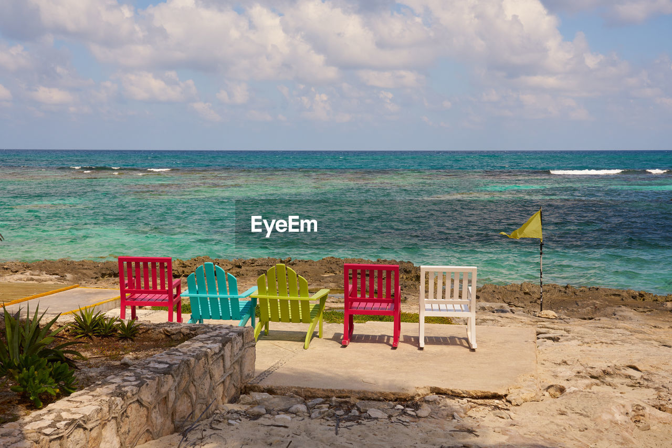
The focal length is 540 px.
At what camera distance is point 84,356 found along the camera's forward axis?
15.2ft

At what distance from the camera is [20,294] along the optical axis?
8867 mm

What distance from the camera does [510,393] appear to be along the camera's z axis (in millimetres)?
5176

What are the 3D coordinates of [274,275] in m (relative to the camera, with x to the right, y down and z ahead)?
(-0.77, 0.65, 6.77)

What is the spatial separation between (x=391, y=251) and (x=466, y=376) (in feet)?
37.1

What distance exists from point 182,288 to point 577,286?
881cm

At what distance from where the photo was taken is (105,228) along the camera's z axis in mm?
20234

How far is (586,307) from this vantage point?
33.8ft

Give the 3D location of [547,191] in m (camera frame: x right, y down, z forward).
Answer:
(13.58, -2.06, 34.56)

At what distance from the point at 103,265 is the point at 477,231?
1277 centimetres

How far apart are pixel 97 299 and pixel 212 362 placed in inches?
199

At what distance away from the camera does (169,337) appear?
5.20 meters

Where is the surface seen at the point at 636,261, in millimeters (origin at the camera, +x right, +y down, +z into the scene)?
(8262, 1039, 14781)

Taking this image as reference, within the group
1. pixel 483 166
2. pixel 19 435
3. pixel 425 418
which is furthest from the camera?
pixel 483 166

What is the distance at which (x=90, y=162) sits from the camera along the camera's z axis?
7806 centimetres

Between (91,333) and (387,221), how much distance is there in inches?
708

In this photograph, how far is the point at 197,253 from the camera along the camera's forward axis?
16266 millimetres

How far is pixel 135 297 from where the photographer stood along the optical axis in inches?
298

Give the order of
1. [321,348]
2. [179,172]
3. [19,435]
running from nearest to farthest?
1. [19,435]
2. [321,348]
3. [179,172]

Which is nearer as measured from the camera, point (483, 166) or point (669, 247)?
point (669, 247)

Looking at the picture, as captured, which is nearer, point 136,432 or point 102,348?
point 136,432

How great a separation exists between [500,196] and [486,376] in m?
28.2

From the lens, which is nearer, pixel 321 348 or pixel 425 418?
pixel 425 418
